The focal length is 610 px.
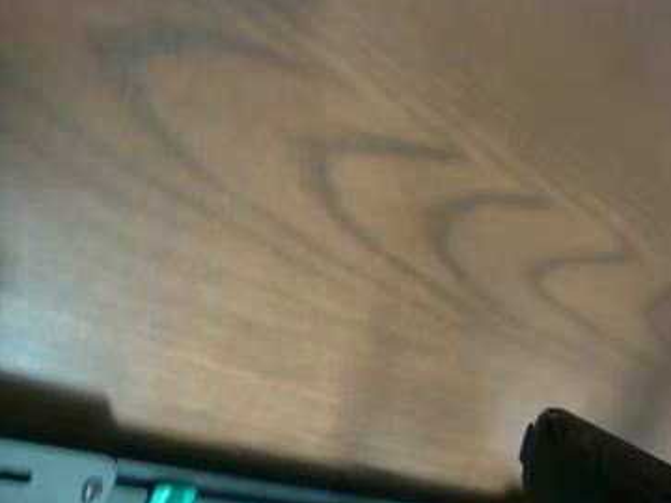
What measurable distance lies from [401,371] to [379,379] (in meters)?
0.017

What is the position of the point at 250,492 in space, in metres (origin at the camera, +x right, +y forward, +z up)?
(-0.046, 0.323, -0.129)

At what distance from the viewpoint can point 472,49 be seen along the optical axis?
0.350m

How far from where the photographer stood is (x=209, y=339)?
30.6cm

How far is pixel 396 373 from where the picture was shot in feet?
1.251

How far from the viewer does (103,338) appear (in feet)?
0.900

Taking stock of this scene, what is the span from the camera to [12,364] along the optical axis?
0.254m

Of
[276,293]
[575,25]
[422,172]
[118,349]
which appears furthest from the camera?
[575,25]

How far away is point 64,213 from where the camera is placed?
0.820 ft

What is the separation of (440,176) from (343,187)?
66 millimetres

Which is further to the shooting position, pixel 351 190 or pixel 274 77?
pixel 351 190

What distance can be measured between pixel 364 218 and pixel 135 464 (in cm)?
17.3

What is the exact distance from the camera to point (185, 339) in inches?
11.74

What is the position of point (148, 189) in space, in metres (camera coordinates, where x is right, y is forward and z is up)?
(-0.086, 0.268, 0.029)

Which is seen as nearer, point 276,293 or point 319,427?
point 276,293

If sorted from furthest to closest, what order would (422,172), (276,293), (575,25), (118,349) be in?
(575,25) → (422,172) → (276,293) → (118,349)

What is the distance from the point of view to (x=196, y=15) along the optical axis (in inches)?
10.28

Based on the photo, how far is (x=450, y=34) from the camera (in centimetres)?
33.9

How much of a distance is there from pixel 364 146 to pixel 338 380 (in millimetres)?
135

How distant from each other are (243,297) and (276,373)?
0.052 m

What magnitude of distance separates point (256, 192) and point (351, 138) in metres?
0.060

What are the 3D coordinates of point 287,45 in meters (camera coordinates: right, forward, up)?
(-0.023, 0.289, 0.099)
